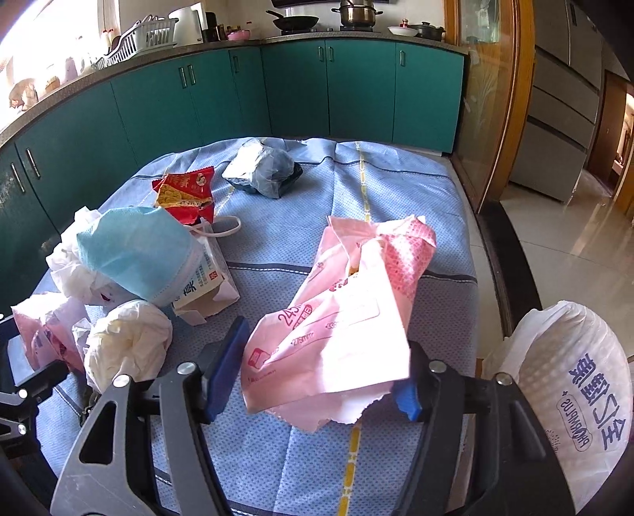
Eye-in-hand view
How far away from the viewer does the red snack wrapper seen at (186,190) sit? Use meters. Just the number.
0.212
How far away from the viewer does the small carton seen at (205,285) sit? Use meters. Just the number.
0.146
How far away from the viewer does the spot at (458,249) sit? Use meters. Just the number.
0.186
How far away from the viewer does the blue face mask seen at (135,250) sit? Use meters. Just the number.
0.111
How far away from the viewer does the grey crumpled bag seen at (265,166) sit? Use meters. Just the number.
0.242
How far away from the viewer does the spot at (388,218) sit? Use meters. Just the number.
0.218
